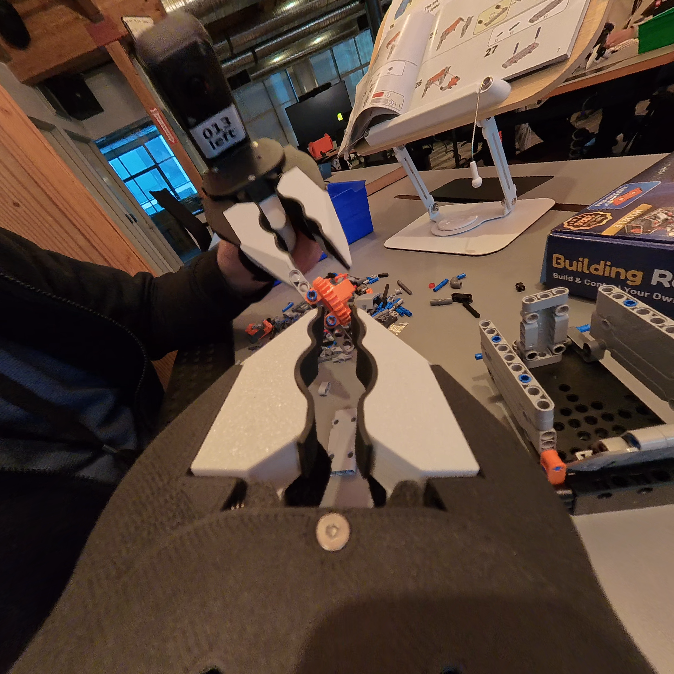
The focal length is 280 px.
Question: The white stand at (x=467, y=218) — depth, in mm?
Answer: approximately 459 millimetres

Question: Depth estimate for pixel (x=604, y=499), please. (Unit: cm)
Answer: approximately 13.6 centimetres

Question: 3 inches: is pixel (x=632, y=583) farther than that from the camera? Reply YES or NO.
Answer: YES

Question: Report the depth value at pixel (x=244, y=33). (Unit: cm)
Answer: approximately 462.2 centimetres

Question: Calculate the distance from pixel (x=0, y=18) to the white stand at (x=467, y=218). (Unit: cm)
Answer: approximately 579.0 centimetres

